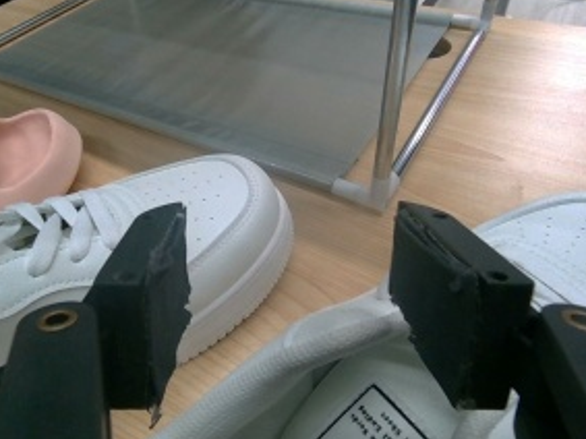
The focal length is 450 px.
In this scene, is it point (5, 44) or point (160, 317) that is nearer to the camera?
point (160, 317)

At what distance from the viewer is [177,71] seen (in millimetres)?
413

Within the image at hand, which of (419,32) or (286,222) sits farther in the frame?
(419,32)

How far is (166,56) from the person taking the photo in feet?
1.42

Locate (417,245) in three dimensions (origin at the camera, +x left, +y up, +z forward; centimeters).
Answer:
(-2.4, -0.5, 9.0)

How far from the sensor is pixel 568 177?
0.986 ft

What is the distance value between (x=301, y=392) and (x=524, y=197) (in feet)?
0.67

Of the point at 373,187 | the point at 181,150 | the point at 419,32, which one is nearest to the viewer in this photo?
the point at 373,187

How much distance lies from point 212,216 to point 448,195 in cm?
15.9

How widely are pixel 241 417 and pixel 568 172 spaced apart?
273 millimetres

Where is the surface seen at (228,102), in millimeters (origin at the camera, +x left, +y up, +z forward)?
(54, 98, 372)

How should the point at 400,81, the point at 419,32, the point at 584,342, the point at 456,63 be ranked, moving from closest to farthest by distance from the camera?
the point at 584,342, the point at 400,81, the point at 456,63, the point at 419,32

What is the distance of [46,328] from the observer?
0.06 meters

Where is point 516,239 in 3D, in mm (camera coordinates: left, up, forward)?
(-87, -8, 185)

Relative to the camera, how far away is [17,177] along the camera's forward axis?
299 mm

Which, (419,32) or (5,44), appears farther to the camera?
(5,44)

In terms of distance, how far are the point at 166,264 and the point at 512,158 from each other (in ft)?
0.96

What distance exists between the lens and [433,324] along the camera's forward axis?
8.6 cm

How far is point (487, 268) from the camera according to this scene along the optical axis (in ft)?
0.25

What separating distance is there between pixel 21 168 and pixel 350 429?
0.28 m

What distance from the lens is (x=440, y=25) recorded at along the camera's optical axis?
436 millimetres

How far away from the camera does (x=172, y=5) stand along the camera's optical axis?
1.691 ft

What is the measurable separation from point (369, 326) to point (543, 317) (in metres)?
0.05
